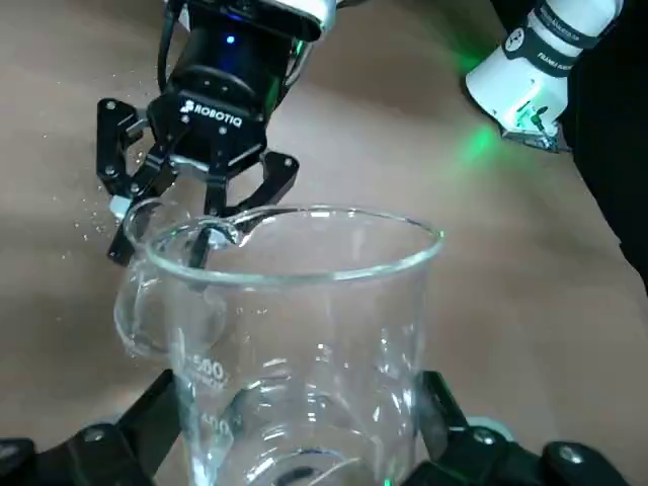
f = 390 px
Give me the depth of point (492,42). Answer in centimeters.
Close to 95.1 cm.
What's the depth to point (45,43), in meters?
0.432 m, roughly.
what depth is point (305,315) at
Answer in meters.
0.157 m, roughly.
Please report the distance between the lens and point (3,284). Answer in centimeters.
About 30.7 cm from the camera.
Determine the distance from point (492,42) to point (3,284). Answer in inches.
Straight line: 42.0 in.
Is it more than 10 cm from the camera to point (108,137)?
Yes.
